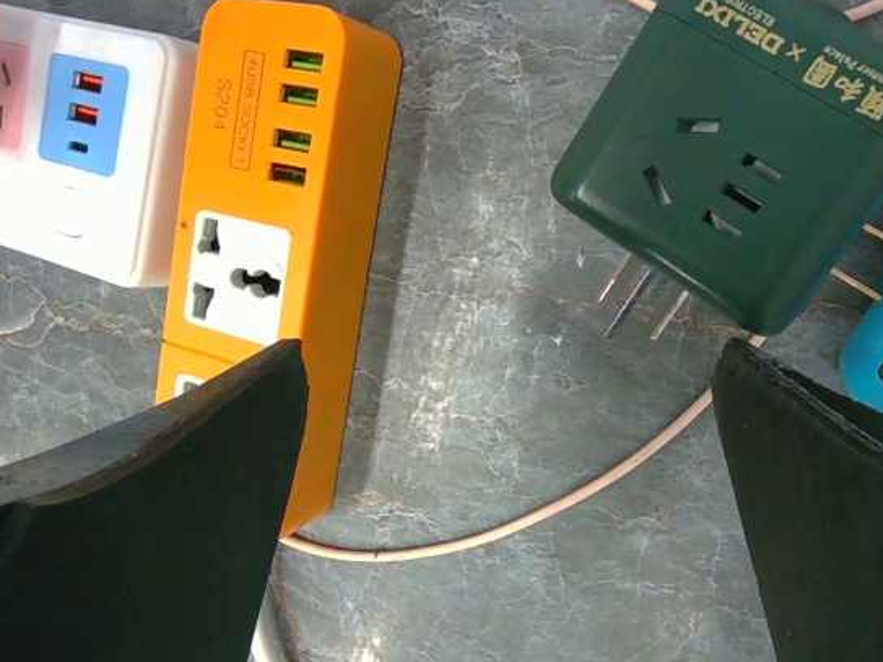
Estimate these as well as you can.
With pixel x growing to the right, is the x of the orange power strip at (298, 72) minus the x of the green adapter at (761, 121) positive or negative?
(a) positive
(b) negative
b
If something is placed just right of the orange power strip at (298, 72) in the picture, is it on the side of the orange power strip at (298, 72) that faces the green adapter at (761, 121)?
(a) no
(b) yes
b
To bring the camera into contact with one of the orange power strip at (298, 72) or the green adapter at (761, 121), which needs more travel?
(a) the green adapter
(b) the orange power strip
b
